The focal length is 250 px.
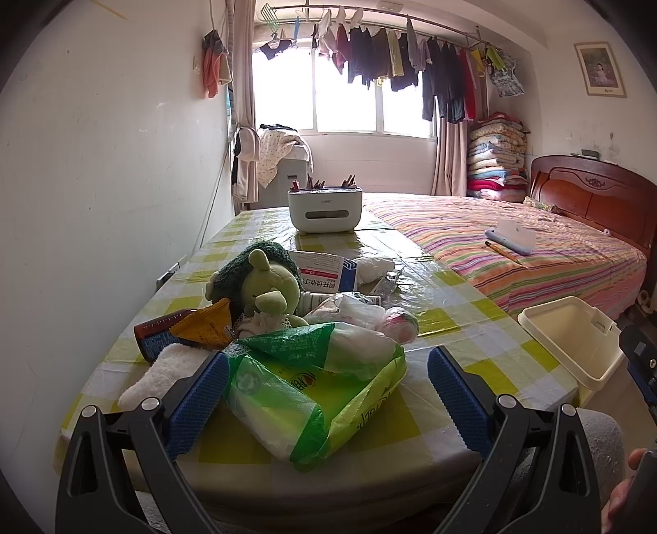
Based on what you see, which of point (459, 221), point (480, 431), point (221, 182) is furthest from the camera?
point (221, 182)

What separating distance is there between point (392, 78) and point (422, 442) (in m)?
2.707

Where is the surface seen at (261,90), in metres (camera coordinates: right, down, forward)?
(-0.722, -2.036, 2.091)

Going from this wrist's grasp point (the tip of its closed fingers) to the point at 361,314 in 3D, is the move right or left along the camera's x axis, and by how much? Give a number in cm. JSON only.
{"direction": "right", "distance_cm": 2.9}

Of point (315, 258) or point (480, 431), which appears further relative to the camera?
point (315, 258)

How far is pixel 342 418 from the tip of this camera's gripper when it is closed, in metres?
0.047

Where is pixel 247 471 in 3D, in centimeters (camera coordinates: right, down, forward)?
(-5.5, 13.1, 12.9)

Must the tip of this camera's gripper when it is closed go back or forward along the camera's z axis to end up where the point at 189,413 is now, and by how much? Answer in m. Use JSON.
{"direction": "back", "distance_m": 0.061}

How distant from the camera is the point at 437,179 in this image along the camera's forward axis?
2.668 metres

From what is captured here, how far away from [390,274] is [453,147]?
2.875 m

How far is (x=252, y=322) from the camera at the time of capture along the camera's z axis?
8.62 inches

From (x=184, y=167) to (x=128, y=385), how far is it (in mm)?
976

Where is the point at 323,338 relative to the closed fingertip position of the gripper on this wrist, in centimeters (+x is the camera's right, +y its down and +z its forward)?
(-0.3, 1.0, 5.6)

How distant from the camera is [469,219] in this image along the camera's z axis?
0.828 m

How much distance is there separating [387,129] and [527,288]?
9.090ft

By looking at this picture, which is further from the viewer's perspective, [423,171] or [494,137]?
[423,171]

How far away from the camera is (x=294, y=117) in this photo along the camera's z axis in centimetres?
231.0

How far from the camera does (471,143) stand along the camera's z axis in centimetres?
235.5

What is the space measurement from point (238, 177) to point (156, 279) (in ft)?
3.885

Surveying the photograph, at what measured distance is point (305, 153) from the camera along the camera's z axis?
2029 millimetres

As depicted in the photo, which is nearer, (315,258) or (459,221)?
(315,258)

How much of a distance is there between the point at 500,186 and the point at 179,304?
2.801 m

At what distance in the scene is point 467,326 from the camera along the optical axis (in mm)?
274

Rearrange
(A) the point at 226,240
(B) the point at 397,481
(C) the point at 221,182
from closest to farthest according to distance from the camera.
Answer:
(B) the point at 397,481
(A) the point at 226,240
(C) the point at 221,182

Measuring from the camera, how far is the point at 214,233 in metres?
1.255

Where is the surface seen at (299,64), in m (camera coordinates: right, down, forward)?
(-0.313, -2.368, 2.027)

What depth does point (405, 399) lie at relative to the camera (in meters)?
0.188
